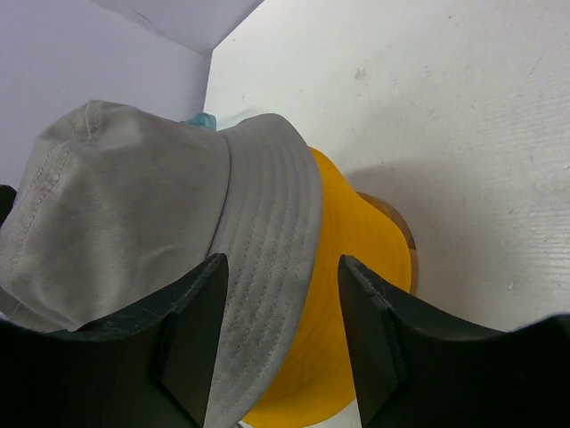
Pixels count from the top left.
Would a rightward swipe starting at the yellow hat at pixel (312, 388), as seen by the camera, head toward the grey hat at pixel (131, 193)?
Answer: no
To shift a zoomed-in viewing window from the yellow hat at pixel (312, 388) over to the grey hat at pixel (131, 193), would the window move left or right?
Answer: left
